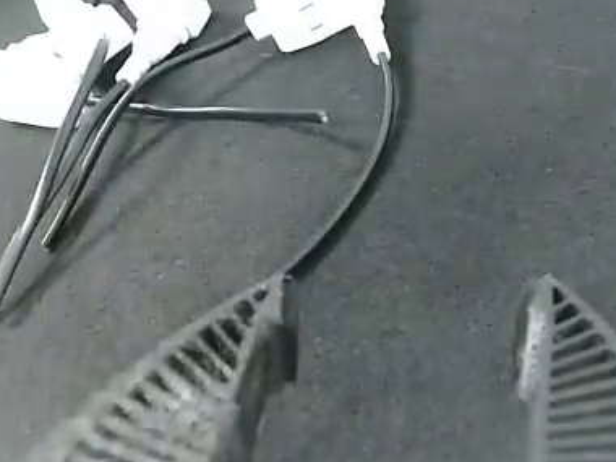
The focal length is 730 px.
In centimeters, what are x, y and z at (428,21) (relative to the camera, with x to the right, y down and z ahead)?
(4.7, -8.1, 27.9)

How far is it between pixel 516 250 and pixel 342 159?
0.240 feet

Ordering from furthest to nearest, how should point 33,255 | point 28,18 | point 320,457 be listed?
point 28,18
point 33,255
point 320,457

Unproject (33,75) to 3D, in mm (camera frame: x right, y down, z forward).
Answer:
(-120, -69, 325)

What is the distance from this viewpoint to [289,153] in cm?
27.2

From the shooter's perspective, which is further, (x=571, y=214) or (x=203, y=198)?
(x=203, y=198)

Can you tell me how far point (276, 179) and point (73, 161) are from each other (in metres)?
0.10

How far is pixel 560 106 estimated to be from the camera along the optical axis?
9.24 inches

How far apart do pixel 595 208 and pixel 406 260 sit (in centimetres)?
5.8

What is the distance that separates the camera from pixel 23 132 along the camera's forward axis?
348mm

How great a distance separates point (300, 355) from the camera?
0.746 feet

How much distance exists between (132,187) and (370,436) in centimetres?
14.7

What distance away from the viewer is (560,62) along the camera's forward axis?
0.798 ft

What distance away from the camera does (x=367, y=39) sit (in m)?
0.27

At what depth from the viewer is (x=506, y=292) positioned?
0.21 meters

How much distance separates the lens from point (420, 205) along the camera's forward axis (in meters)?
0.24

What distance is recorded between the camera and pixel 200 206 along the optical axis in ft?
0.91

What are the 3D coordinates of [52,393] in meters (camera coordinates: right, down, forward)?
(-0.086, 0.055, 0.260)

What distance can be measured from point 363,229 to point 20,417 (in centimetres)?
13.3

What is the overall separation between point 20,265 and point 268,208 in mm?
108

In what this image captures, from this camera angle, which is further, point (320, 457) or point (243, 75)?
point (243, 75)

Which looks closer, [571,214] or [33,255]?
[571,214]

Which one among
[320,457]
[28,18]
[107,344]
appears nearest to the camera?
[320,457]
